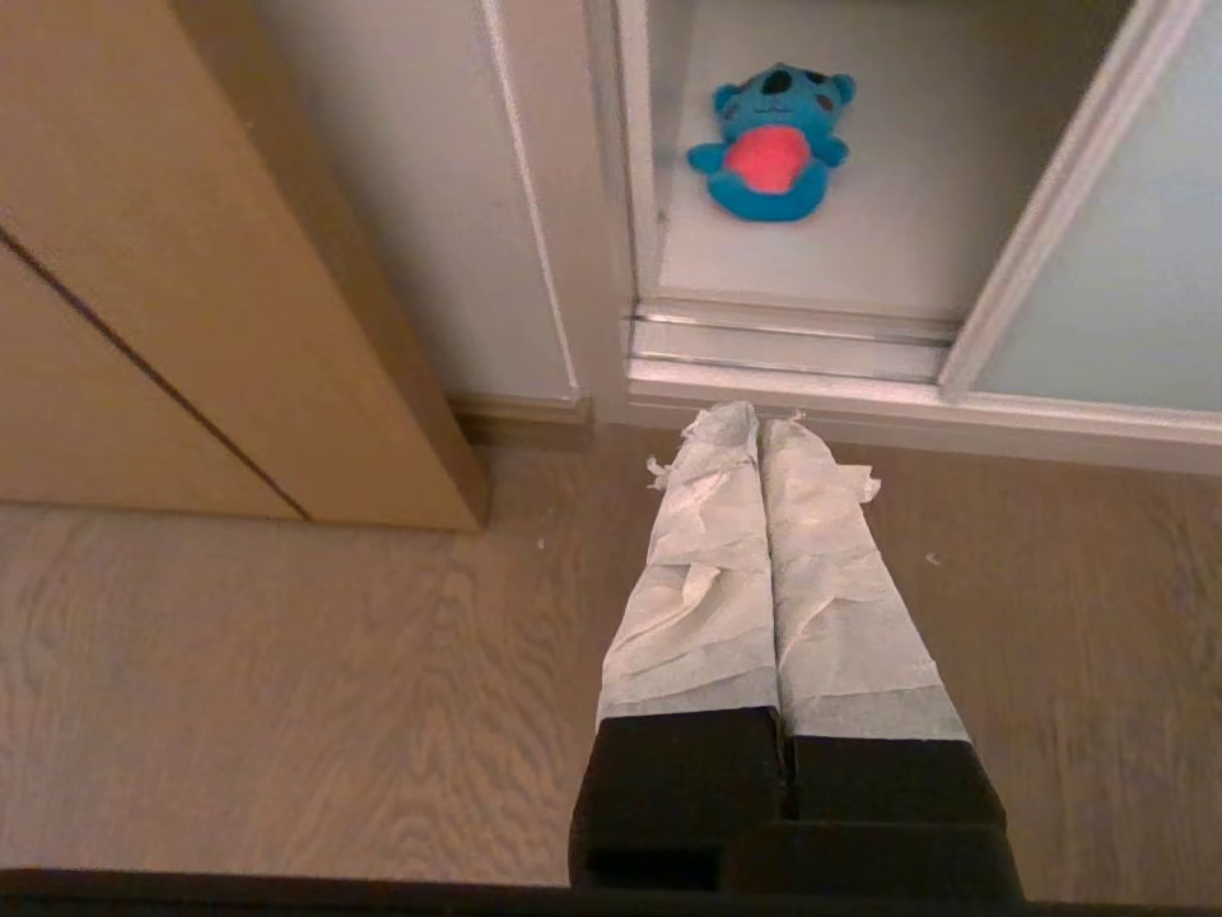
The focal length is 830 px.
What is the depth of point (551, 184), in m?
0.507
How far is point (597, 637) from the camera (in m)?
0.701
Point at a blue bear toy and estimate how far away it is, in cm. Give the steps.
Location: (769, 163)
Edges: (755, 219), (784, 64)
Size in the image = √((784 − 755)² + (219 − 64)²) = 158 px
Physical size ≈ 15.2 cm
Distance from the camera = focal length × physical size ÷ size in the image = 830 × 15.2 ÷ 158 = 79.8 cm
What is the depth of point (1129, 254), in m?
0.547
